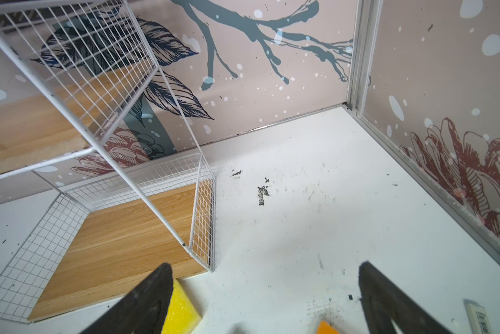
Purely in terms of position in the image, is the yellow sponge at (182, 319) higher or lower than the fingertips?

lower

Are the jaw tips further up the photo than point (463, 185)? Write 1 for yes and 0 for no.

0

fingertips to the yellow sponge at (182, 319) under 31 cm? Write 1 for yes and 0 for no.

1

